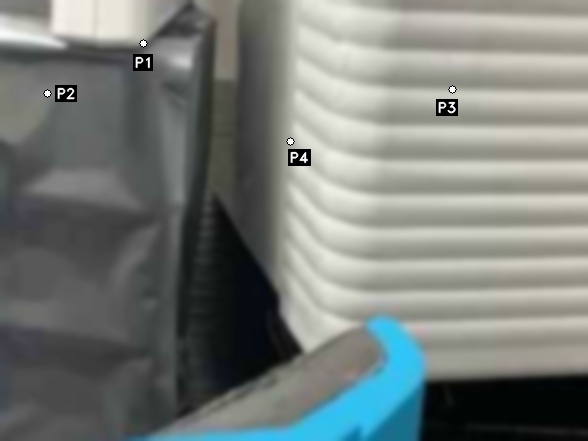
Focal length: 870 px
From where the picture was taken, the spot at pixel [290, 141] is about 214 millimeters away.
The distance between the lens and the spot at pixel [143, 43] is 186 millimeters.
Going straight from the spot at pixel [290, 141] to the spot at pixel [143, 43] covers 46 millimeters.
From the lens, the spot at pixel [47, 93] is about 194 millimeters away.
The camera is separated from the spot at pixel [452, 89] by 180 millimeters.
